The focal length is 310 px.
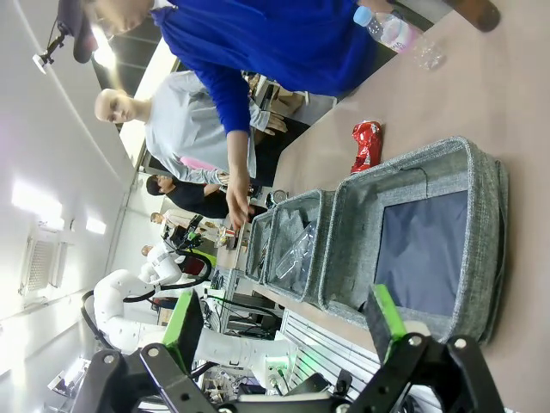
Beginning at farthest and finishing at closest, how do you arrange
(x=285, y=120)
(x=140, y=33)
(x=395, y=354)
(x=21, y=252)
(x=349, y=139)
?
(x=140, y=33)
(x=21, y=252)
(x=285, y=120)
(x=349, y=139)
(x=395, y=354)

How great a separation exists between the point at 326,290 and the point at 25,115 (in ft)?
8.463

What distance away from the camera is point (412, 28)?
1.337 feet

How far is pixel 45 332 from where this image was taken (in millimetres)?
2467

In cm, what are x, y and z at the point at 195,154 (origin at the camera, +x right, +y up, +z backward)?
(-34.8, 25.4, -130.0)

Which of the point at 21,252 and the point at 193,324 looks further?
the point at 21,252

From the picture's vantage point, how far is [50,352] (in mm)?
2550

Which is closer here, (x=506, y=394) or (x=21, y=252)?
(x=506, y=394)

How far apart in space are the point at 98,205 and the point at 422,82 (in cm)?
441.6

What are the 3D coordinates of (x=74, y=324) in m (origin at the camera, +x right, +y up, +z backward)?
(-2.669, -1.484, -3.304)

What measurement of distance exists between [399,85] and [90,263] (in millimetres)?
4493

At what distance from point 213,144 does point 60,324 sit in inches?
126.68

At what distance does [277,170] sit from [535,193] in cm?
112.1

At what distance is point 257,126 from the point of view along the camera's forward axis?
4.120 ft

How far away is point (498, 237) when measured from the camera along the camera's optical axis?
26.9cm

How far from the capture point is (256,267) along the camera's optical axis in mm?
1107

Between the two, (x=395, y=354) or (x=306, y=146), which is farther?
(x=306, y=146)

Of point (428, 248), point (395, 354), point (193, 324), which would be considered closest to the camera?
point (395, 354)

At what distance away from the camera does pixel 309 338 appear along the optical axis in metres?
0.947

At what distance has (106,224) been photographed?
4.392m

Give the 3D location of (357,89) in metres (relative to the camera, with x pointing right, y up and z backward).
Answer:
(0.214, 0.324, -0.749)

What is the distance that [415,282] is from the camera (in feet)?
1.306

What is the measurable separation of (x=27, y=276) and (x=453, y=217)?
9.967 feet
